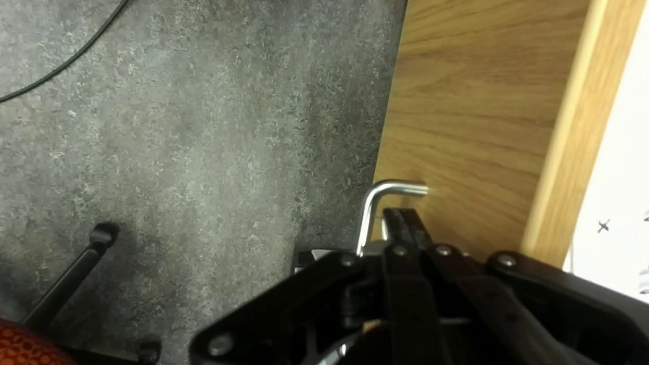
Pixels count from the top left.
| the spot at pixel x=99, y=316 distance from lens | 101.5 cm |
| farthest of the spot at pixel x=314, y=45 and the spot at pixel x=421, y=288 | the spot at pixel x=314, y=45 |
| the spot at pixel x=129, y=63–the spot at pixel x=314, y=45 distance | 42.2 cm |
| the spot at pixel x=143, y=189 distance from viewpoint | 94.5 cm |
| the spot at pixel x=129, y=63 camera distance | 86.1 cm |
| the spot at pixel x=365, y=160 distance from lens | 102.4 cm |
